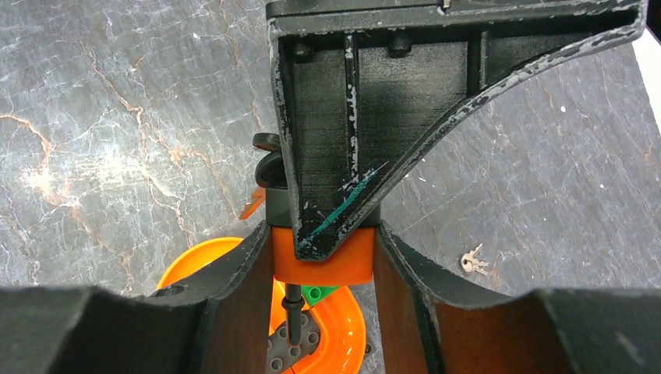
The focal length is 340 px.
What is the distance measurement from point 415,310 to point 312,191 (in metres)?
0.06

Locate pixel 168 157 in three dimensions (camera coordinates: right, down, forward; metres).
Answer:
(-0.125, -0.024, 0.262)

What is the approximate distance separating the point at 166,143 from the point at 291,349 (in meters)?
0.18

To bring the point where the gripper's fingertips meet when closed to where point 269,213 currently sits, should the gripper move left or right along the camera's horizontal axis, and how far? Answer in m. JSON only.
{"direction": "left", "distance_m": 0.022}

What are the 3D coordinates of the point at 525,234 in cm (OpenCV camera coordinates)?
(20.0, 4.7, 34.1)

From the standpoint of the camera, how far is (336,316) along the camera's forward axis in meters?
0.25

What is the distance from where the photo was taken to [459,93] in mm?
102

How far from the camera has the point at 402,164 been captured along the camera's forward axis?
0.364ft

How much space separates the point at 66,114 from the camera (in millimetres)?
249

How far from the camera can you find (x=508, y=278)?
32.6 centimetres

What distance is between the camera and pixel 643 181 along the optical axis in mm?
400

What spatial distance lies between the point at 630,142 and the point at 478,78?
1.475 feet

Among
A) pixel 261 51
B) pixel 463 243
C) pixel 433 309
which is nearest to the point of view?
pixel 433 309

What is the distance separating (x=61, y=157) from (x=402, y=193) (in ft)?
0.89

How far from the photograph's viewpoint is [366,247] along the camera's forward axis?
0.13 metres

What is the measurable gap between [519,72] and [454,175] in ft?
0.82

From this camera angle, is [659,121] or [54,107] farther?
[659,121]

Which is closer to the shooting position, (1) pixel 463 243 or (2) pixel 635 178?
(1) pixel 463 243

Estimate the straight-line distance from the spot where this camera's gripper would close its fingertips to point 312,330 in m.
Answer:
0.14

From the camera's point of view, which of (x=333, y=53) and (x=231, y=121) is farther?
(x=231, y=121)

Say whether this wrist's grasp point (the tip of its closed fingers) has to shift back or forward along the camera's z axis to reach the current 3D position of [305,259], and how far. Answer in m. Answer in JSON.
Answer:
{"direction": "back", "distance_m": 0.020}

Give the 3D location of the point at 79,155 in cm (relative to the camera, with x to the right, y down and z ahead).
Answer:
(-18.4, -2.4, 24.6)

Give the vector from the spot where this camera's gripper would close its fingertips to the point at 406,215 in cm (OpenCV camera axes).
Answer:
(7.3, 0.8, 15.9)

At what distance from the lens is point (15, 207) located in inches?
9.06

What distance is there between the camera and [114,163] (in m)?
0.25

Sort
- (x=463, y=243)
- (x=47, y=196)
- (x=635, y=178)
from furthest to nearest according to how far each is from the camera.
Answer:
(x=635, y=178) → (x=463, y=243) → (x=47, y=196)

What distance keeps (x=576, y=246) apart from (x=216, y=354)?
16.06 inches
